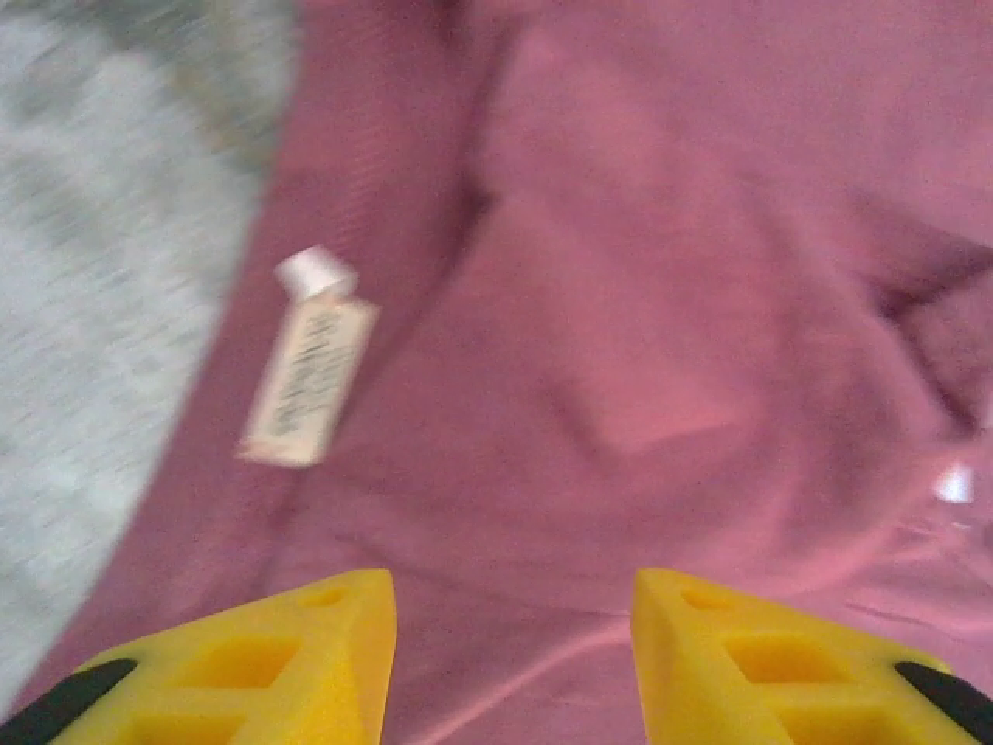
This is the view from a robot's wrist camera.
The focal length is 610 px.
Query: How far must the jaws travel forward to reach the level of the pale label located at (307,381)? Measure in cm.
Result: 6.0
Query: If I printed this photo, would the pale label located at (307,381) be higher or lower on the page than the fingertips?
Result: higher
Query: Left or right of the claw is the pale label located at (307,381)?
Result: left
